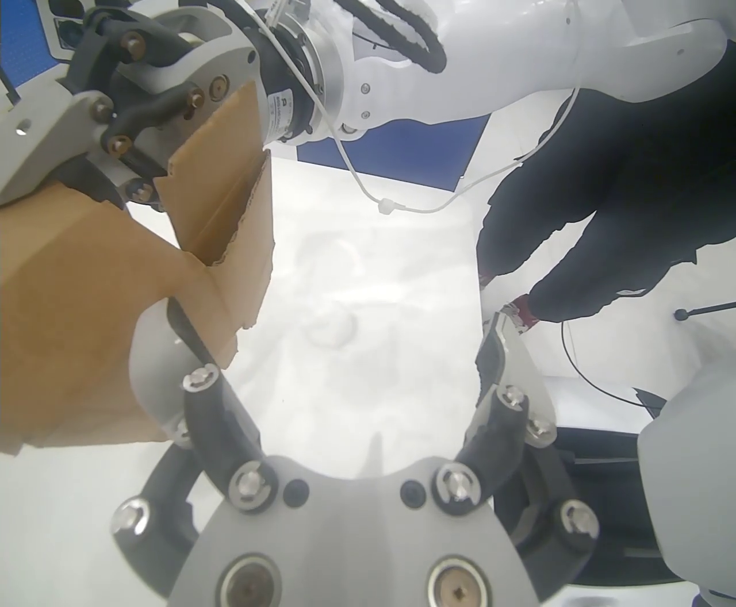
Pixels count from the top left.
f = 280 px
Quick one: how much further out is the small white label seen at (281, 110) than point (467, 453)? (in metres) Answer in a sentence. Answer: Measured from the camera, the small white label seen at (281, 110) sits behind point (467, 453) by 0.086 meters.
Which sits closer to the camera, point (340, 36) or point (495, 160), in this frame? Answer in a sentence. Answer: In the depth comparison of point (340, 36) and point (495, 160), the closer one is point (340, 36).
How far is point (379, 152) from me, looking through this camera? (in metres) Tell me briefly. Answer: The camera is separated from point (379, 152) by 0.596 meters.
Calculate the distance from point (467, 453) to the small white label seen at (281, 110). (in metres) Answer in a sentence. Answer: The small white label seen at (281, 110) lies at a distance from point (467, 453) of about 0.186 meters.
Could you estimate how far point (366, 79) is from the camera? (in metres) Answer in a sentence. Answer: The estimated depth of point (366, 79) from the camera is 0.183 meters.
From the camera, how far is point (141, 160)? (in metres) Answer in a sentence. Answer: In this image, the depth of point (141, 160) is roughly 0.110 meters.
